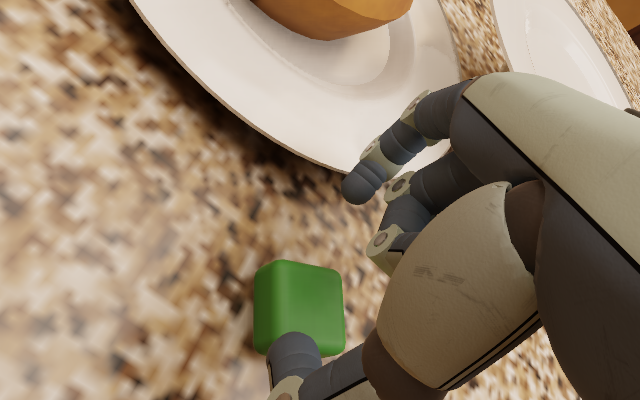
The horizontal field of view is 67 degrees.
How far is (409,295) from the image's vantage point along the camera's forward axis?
86 millimetres

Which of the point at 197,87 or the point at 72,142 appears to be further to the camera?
the point at 197,87

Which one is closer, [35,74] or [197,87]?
[35,74]

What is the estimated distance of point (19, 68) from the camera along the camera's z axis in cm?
13.3

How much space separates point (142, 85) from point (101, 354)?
8.3 cm

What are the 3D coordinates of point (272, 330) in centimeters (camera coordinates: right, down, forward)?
(-1.4, 3.7, 14.0)

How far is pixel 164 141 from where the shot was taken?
0.154 meters

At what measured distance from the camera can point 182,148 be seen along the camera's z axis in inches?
6.20

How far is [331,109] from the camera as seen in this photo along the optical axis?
0.193m

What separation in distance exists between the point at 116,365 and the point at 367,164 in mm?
96

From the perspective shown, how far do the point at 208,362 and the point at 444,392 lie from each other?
7.1cm

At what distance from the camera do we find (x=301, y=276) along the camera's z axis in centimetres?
14.9

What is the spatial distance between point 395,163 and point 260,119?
0.048 meters

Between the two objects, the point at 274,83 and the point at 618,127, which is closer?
the point at 618,127

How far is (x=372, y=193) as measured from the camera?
166 millimetres

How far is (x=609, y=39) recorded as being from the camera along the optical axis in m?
0.654

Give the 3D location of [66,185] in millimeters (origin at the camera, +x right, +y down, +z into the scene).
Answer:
(-68, -4, 130)

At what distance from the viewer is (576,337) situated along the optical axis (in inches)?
2.55

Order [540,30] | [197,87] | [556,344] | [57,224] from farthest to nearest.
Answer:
[540,30], [197,87], [57,224], [556,344]

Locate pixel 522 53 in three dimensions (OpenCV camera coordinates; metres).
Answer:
(0.095, -0.069, 0.228)

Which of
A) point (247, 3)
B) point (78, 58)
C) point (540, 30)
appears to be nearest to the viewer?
point (78, 58)

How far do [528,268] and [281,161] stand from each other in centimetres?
12.0
